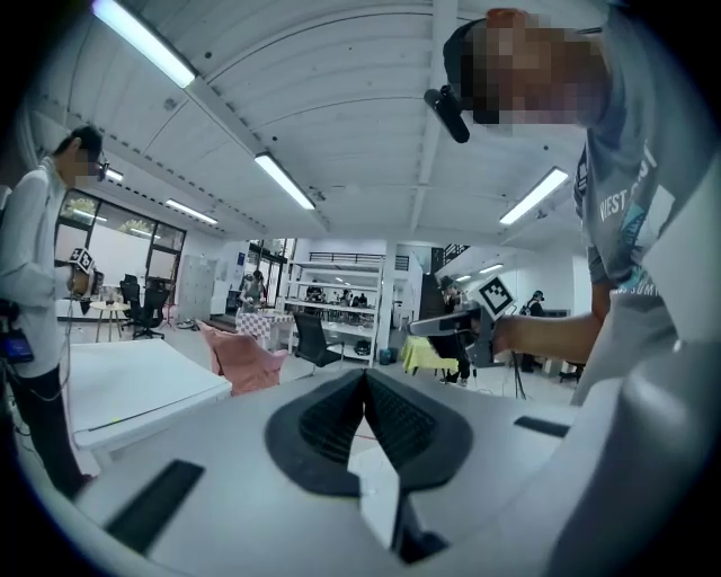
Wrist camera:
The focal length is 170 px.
> Would you say point (358, 344) or point (326, 234) is farther from the camera?
point (326, 234)
> Would you say point (489, 210) or point (240, 381) is farther from the camera?
point (489, 210)
> Would you say point (436, 202) or point (254, 221) is farther from the camera?
point (254, 221)
